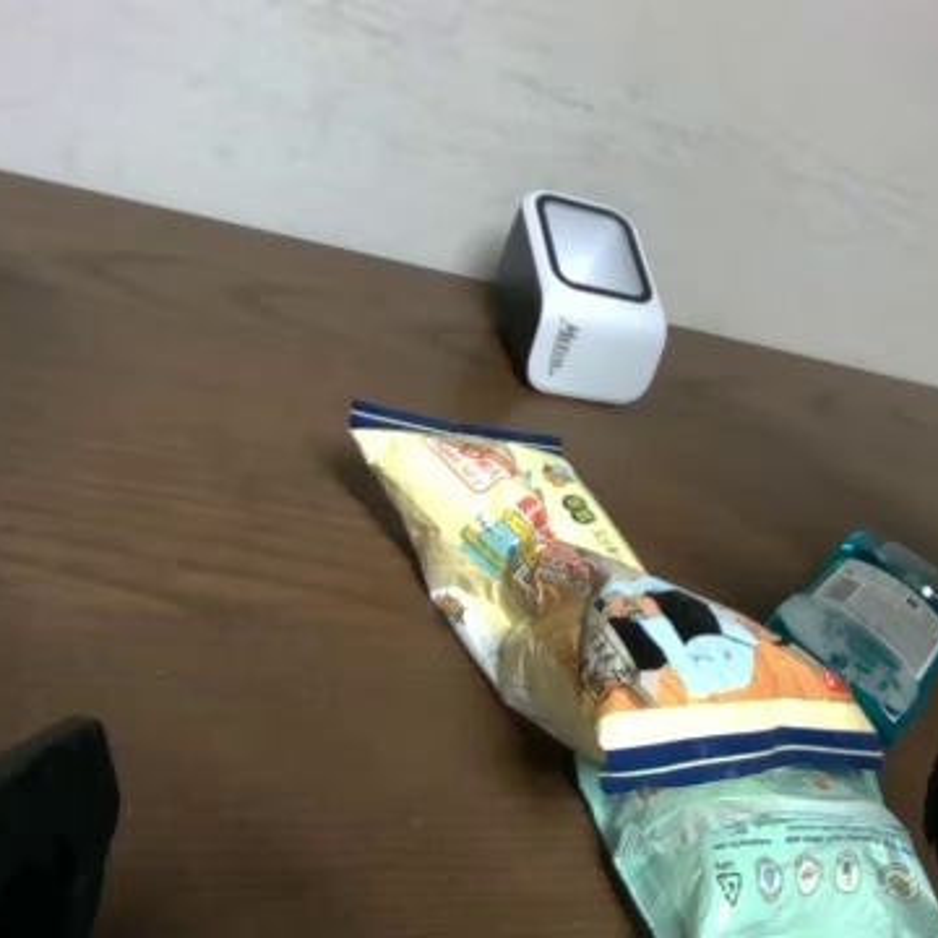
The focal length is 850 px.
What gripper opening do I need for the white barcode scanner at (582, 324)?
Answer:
Somewhere near 4.2 in.
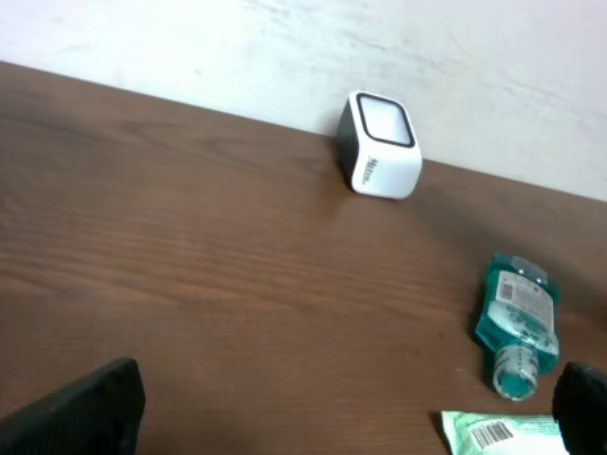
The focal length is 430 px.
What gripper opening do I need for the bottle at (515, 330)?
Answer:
Somewhere near 2.7 in.
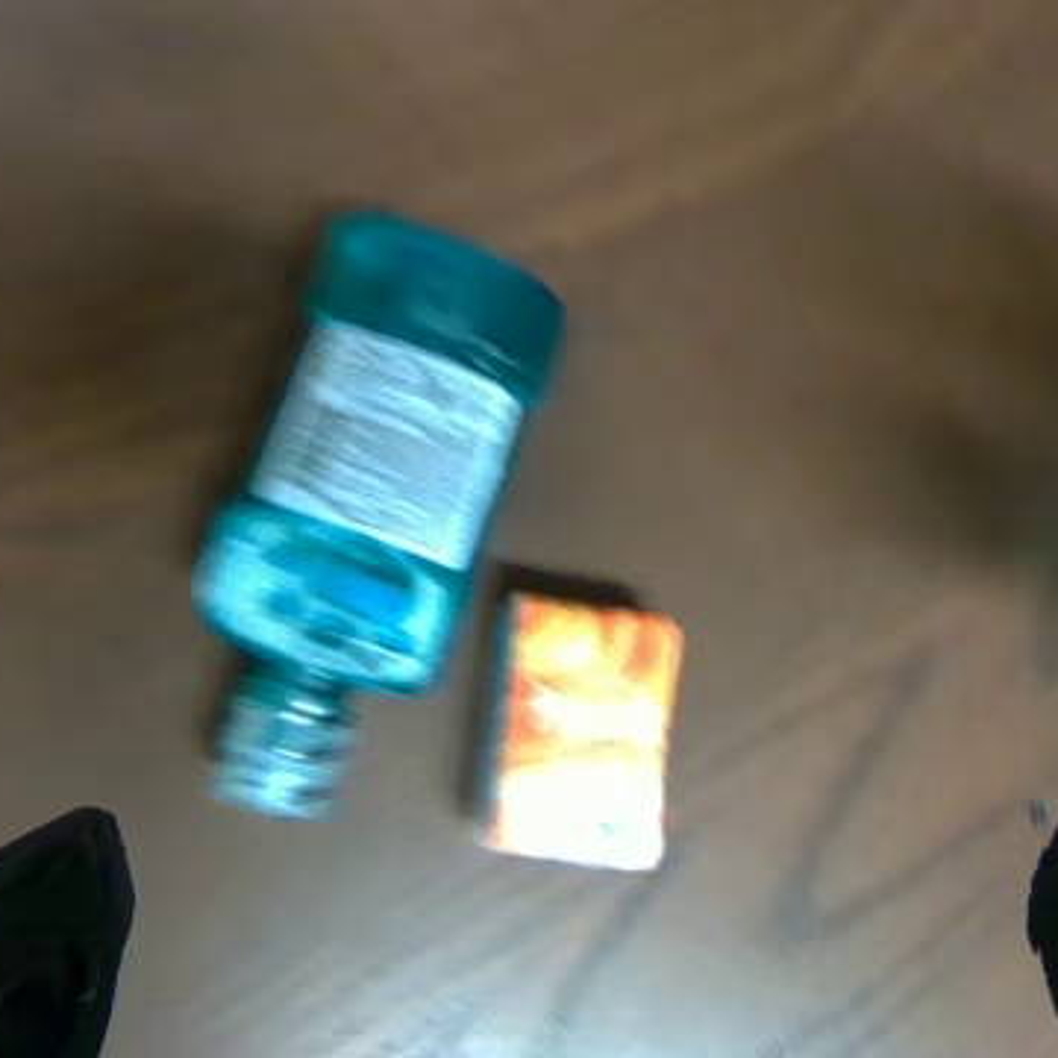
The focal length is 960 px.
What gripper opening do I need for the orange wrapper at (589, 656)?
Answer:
Somewhere near 1.9 in.
